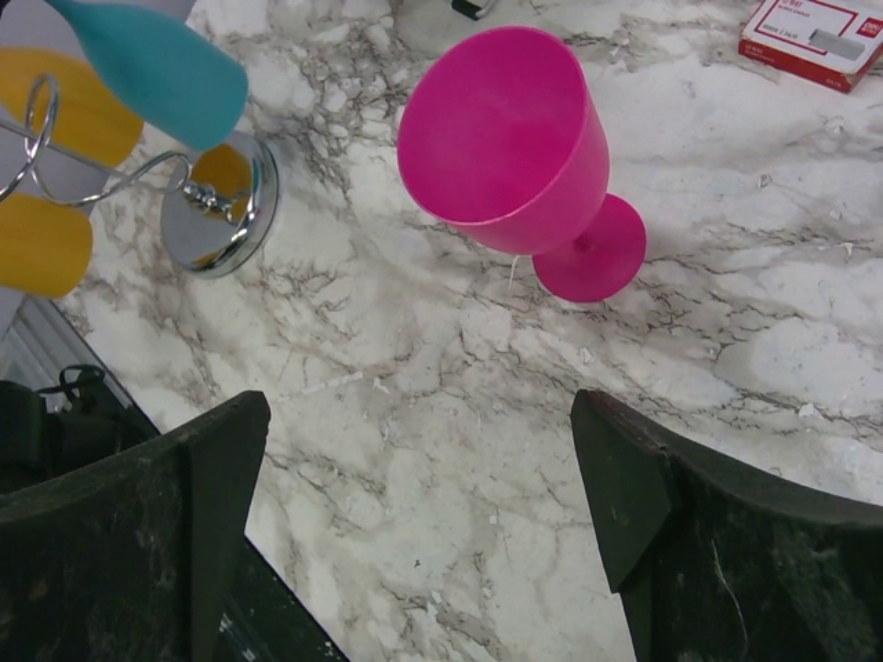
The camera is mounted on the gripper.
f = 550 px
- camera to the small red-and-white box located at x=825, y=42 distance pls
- 29.9 centimetres
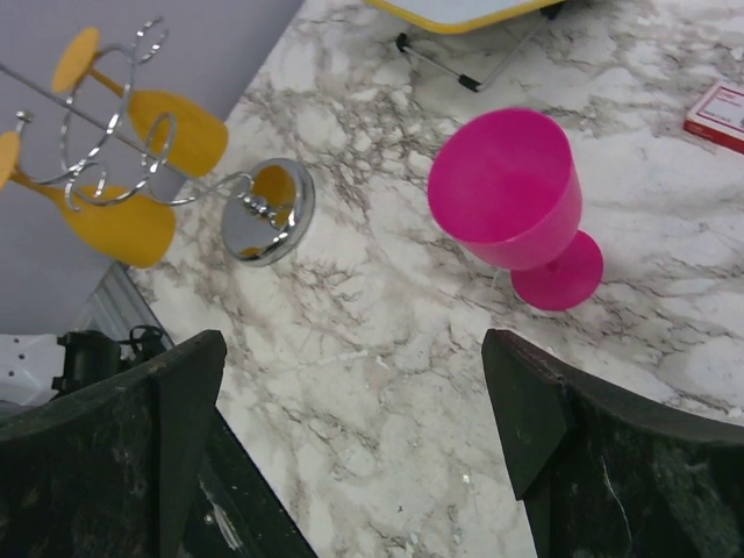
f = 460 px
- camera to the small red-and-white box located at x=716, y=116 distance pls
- 34.3 centimetres
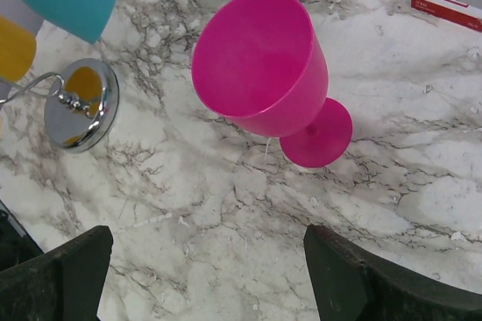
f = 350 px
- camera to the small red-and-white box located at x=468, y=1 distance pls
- 29.4 centimetres
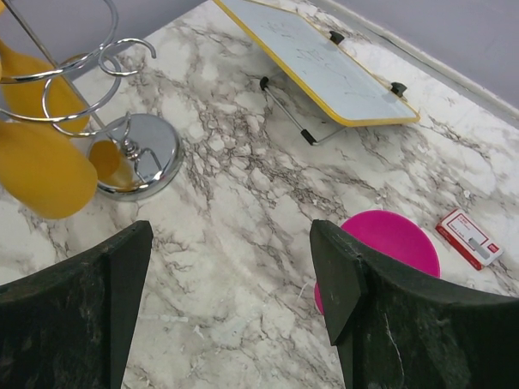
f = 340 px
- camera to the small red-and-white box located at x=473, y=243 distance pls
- 40.8 centimetres
